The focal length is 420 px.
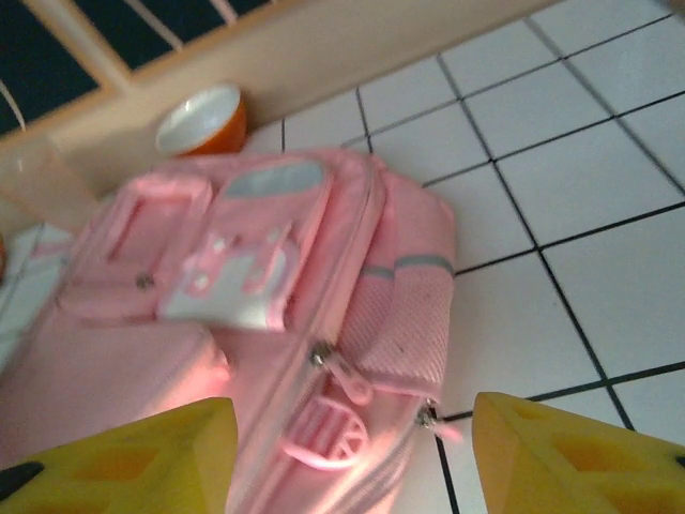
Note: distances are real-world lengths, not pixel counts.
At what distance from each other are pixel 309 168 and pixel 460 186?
0.423ft

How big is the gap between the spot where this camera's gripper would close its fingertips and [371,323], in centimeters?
17.3

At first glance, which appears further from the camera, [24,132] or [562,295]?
[24,132]

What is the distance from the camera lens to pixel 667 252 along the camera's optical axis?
0.869 feet

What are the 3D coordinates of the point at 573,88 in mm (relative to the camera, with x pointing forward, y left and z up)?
(376, -207, 155)

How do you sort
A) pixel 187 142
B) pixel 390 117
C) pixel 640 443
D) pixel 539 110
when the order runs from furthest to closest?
pixel 187 142 → pixel 390 117 → pixel 539 110 → pixel 640 443

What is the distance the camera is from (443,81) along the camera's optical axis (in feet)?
1.49

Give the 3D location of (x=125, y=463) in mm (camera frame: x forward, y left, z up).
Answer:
(71, 37, -34)

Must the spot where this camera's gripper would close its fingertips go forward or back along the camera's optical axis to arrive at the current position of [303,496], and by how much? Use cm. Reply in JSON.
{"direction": "forward", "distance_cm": 12.6}

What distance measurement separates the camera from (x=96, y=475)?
0.211 ft

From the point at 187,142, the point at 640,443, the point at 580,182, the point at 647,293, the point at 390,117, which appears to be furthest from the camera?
the point at 187,142

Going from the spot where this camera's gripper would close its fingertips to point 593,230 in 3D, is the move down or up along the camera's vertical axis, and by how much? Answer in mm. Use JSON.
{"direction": "up", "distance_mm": 56}

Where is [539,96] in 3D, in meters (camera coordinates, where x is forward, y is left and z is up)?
(0.386, -0.182, 0.151)

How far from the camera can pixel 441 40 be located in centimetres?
50.5

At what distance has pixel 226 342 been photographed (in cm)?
28.1

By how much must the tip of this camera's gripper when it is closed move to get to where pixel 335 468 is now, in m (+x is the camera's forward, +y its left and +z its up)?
(0.130, 0.006, -0.075)

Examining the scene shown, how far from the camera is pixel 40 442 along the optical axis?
278 millimetres

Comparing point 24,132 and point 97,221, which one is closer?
point 97,221

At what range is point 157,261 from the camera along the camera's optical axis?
35.6 centimetres

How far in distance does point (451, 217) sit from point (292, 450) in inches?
7.56

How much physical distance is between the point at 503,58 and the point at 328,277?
0.33m

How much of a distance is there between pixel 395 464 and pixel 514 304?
131mm

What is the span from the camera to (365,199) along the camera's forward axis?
0.987 feet

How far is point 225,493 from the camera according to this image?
0.285 ft

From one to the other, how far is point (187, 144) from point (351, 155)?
0.28 m

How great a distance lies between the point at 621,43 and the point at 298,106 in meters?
0.35

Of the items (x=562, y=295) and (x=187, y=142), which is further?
(x=187, y=142)
